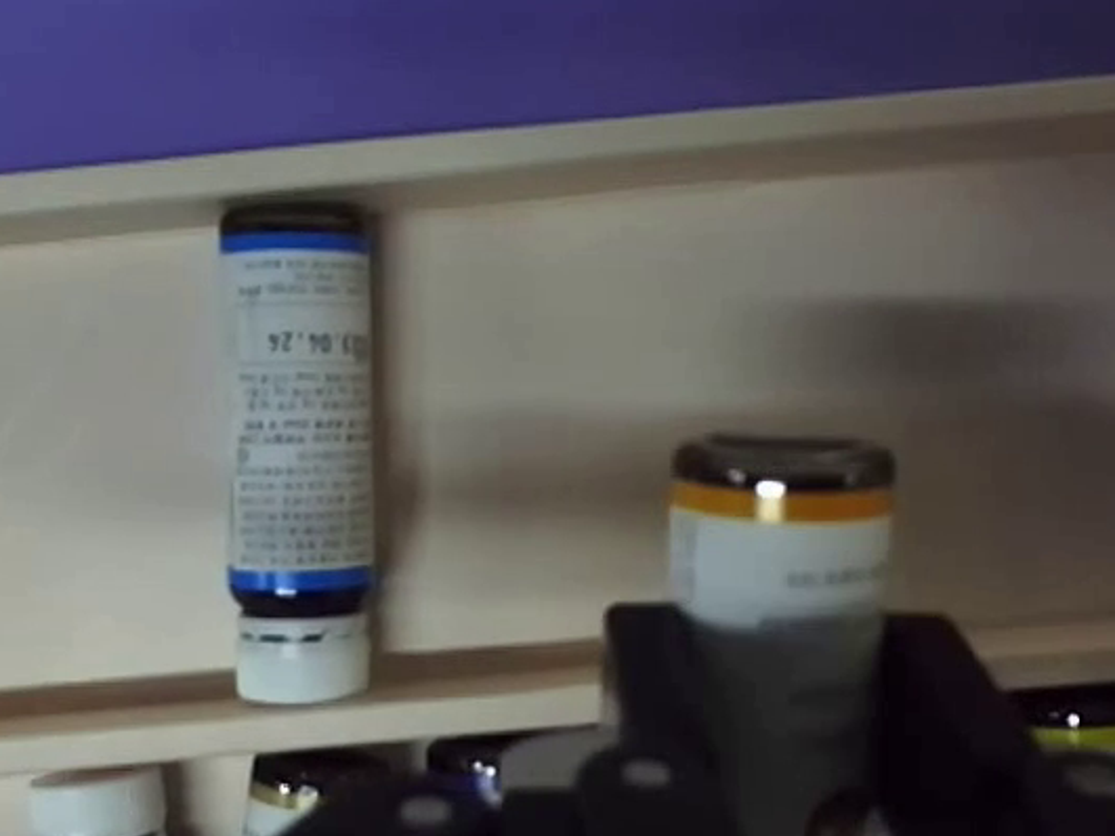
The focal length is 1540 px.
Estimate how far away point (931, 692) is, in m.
0.15
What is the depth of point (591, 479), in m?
0.26
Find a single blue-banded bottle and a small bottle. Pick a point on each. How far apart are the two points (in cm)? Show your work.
Single blue-banded bottle: pixel (299, 427), depth ≈ 23.9 cm
Small bottle: pixel (780, 566), depth ≈ 16.1 cm
Difference in the image plane ≈ 6.4 cm
Depth difference = 23.9 - 16.1 = 7.8 cm
Distance = √(difference in the image plane² + depth difference²) = √(6.4² + 7.8²) = 10.1 cm
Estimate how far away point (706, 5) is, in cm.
26.2
